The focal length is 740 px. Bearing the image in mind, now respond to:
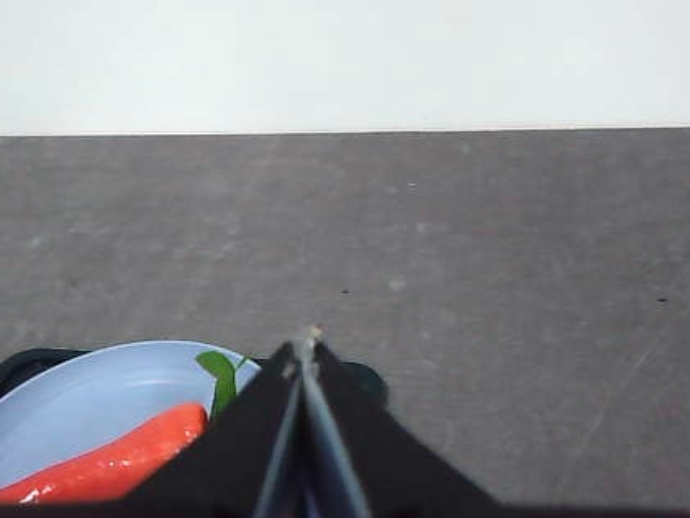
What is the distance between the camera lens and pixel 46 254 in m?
0.631

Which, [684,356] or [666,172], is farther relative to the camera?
[666,172]

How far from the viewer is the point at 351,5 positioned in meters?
0.727

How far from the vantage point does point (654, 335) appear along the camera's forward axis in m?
0.515

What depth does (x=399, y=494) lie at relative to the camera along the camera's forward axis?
0.271 feet

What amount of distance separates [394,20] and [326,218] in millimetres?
226

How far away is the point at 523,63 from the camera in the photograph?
0.747m

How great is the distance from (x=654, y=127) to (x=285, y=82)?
0.382m

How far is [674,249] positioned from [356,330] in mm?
260

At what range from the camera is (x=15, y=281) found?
1.968 ft

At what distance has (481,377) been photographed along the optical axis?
1.606ft

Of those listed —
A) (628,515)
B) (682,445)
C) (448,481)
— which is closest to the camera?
(628,515)

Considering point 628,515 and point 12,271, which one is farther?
point 12,271

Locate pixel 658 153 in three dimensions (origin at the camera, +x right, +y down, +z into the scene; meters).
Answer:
(0.299, -0.102, 0.725)

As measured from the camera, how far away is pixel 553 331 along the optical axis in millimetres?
521

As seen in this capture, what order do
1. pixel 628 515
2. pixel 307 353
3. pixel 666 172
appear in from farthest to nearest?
pixel 666 172 → pixel 307 353 → pixel 628 515

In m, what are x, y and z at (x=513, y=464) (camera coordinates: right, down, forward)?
(0.095, 0.116, 0.433)

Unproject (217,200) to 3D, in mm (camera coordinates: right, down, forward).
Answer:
(-121, -55, 692)

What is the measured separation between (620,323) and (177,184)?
42.3 centimetres

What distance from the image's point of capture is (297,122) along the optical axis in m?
0.803

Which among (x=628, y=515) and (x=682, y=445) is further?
(x=682, y=445)

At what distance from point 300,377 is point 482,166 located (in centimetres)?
63.3
